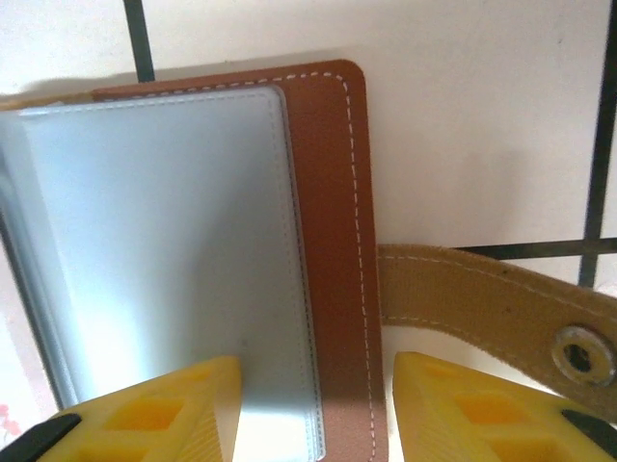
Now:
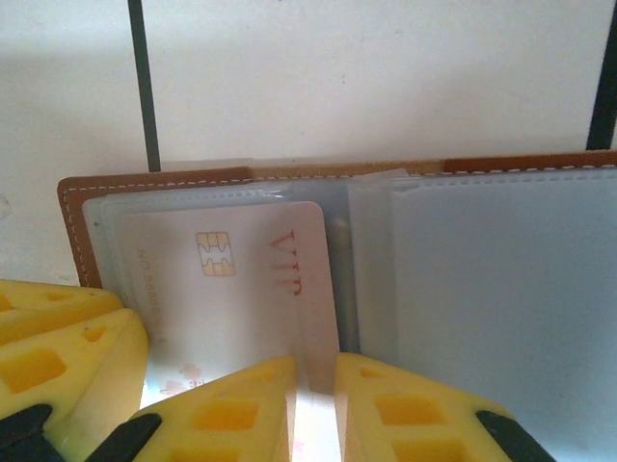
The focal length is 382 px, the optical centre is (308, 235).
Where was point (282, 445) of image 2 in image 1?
on the gripper
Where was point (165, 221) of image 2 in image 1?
out of view
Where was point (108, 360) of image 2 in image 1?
out of view
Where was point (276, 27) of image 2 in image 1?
out of view
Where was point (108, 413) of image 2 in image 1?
out of view
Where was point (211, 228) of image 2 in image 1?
out of view
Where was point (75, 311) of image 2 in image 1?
out of view
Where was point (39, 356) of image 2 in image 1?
out of view
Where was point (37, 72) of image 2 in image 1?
out of view
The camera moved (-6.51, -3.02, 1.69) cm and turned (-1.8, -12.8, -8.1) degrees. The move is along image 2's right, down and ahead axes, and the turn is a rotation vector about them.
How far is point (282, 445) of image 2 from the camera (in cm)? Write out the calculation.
Same point in image 1: it moves with the camera, so can't triangulate
Depth ≈ 6.7 cm
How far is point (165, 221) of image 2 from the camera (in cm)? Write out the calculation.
Same point in image 1: out of view, so can't triangulate
Depth ≈ 9.1 cm
